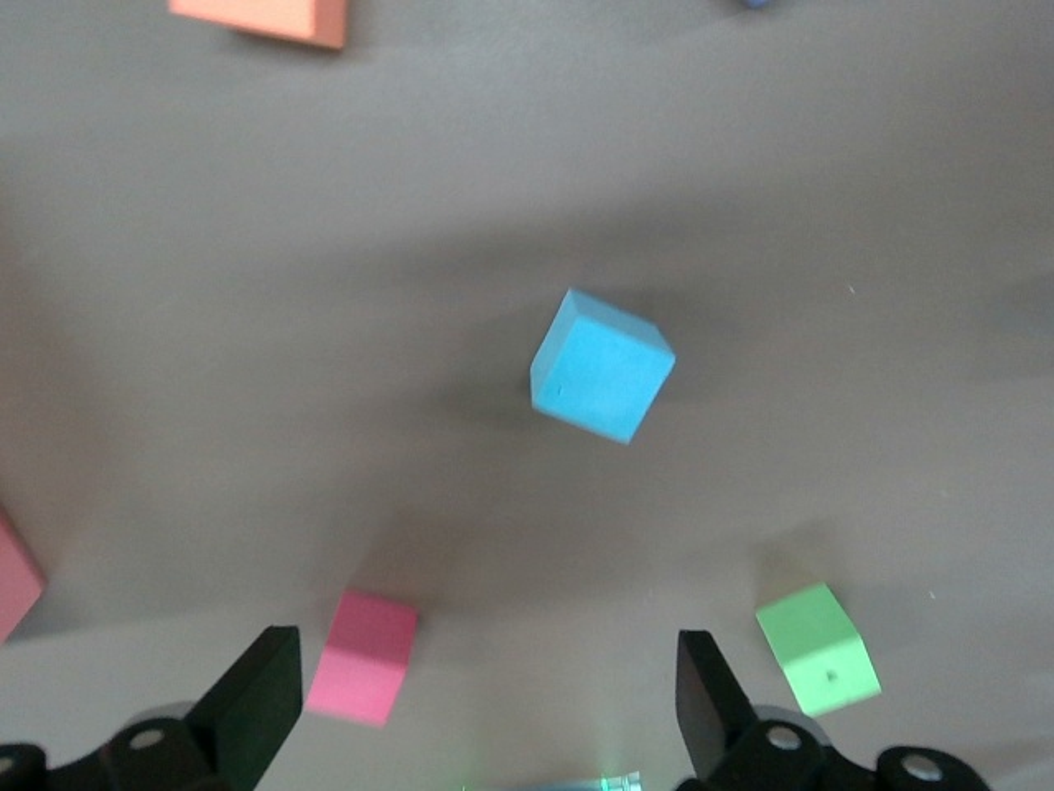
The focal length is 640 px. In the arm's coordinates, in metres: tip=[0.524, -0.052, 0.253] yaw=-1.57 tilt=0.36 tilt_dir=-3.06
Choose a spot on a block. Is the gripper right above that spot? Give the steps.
Block: at (601, 366)
Where the gripper would land: (501, 319)
Gap right in the image ~ 0.055 m
Gap up in the image ~ -0.007 m
Image right, in the arm's axes = (cos(yaw), sin(yaw)) = (cos(-1.57), sin(-1.57)) = (0.001, -1.000)
Image up, in the arm's axes = (-sin(yaw), cos(yaw)) = (1.000, 0.001)
Move = gap right * image right + gap up * image up = 0.055 * (0.001, -1.000) + (-0.007) * (1.000, 0.001) = (-0.007, -0.055) m
New position = tip + move = (0.524, -0.052) + (-0.007, -0.055) = (0.517, -0.107) m
Distance to move = sqrt((-0.007)**2 + (-0.055)**2) = 0.055 m
Lined up (within 0.02 m)? 0.055 >= 0.02, so no
